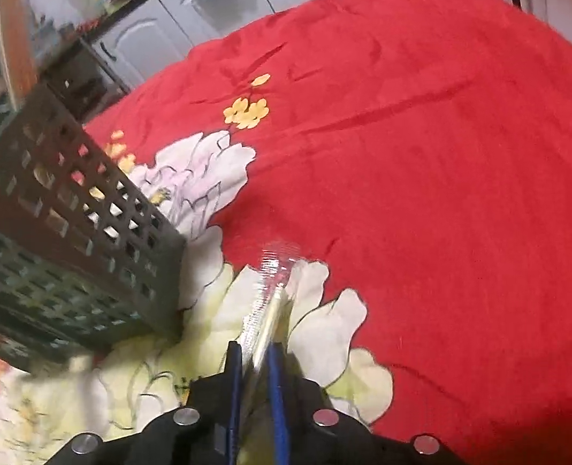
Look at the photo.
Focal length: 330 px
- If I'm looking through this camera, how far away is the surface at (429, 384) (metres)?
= 0.089
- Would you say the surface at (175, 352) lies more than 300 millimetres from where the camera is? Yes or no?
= no
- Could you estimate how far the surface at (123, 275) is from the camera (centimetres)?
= 13.2
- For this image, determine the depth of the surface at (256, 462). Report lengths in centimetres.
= 9.4
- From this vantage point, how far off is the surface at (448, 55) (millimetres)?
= 170
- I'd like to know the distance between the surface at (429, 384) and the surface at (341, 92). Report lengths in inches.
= 6.6
